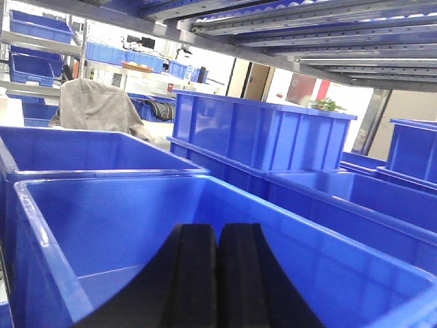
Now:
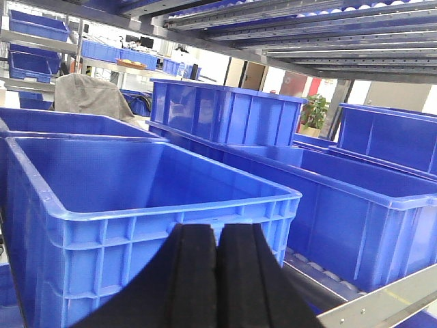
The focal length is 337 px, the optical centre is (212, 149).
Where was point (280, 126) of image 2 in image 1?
[328, 147]
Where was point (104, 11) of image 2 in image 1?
[125, 14]
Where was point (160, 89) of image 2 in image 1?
[186, 102]
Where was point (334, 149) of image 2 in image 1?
[384, 172]
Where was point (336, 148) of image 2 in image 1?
[386, 170]
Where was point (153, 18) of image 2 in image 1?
[179, 22]
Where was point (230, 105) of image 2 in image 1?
[277, 125]
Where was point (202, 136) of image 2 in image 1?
[240, 160]
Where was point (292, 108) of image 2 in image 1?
[342, 126]
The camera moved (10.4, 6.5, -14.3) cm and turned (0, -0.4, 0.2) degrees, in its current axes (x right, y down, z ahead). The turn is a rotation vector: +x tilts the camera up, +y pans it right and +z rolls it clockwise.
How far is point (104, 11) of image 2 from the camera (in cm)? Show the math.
Same point in image 1: (125, 14)
Lens distortion: small
Without the rotation = (125, 14) rotated by (0, 0.4, -0.2) degrees = (127, 15)
Disparity in x = 127 − 104 = 23 px
Pixels from centre = 127 − 212 = -85 px
Depth = (focal length × move right − pixels from centre × move ahead) ÷ disparity = (337 × 10.4 − (-85) × (-14.3)) ÷ 23 = (3504.8 − 1215.5) ÷ 23 = 2289.3 ÷ 23 = 99.5 cm
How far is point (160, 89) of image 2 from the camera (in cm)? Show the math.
Same point in image 1: (186, 102)
Lens distortion: small
Without the rotation = (186, 102) rotated by (0, 0.4, -0.2) degrees = (188, 102)
Disparity in x = 188 − 160 = 28 px
Pixels from centre = 188 − 212 = -24 px
Depth = (focal length × move right − pixels from centre × move ahead) ÷ disparity = (337 × 10.4 − (-24) × (-14.3)) ÷ 28 = (3504.8 − 343.2) ÷ 28 = 3161.6 ÷ 28 = 112.9 cm
